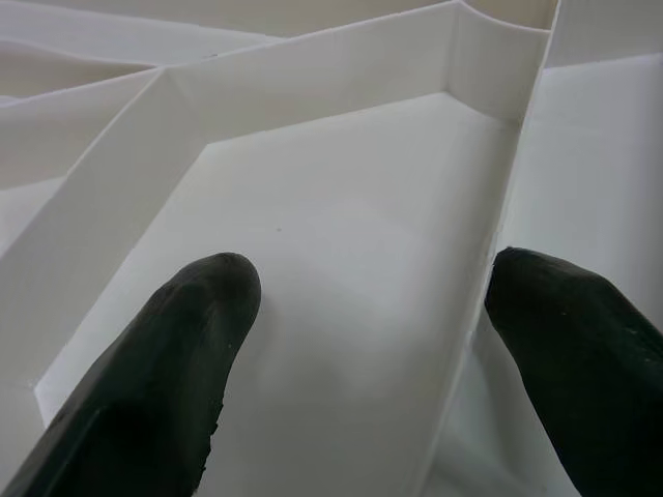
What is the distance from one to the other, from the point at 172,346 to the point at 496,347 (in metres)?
0.073

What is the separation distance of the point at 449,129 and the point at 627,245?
2.76 inches

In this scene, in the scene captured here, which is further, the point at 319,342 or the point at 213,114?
the point at 213,114

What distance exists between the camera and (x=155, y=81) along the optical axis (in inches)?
6.55

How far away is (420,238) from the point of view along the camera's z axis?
0.127 meters

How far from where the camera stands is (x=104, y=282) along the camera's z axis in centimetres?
14.7

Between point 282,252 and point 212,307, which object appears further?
point 282,252

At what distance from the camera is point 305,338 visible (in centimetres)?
11.4

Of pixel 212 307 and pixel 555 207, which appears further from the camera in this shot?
pixel 555 207

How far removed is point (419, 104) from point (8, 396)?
0.166 metres

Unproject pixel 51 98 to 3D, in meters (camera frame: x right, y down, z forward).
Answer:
(-0.117, -0.061, 0.170)

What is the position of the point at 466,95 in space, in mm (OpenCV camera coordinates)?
(48, -56, 153)

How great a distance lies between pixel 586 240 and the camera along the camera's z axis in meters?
0.114

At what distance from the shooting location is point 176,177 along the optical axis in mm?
172

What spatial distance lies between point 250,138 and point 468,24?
0.094m

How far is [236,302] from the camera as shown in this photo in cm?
8.8

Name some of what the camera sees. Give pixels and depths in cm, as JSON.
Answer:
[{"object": "rim wall", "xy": [487, 279], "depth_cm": 9.4}]

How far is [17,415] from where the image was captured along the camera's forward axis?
0.380 feet
